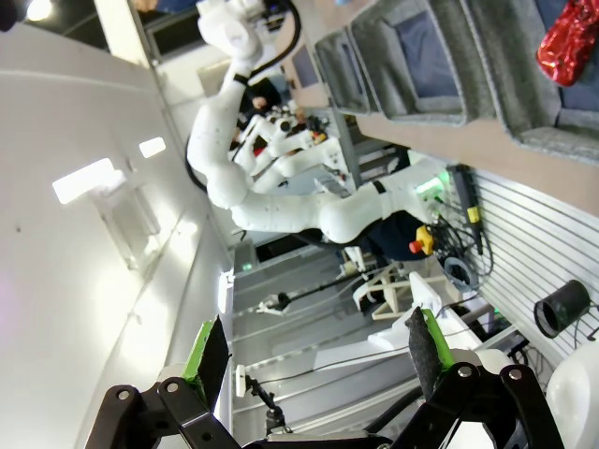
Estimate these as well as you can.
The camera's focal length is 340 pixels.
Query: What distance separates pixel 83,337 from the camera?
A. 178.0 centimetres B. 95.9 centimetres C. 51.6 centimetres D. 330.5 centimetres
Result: A
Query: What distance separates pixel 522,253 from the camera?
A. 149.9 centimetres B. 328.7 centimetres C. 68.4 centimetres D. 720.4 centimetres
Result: C
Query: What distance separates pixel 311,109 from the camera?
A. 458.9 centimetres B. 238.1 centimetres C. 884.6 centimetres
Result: B
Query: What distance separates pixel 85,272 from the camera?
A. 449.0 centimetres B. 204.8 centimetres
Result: B
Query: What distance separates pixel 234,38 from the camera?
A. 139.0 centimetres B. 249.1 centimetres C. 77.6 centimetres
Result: C
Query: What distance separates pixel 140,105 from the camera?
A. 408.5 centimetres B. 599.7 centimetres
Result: A
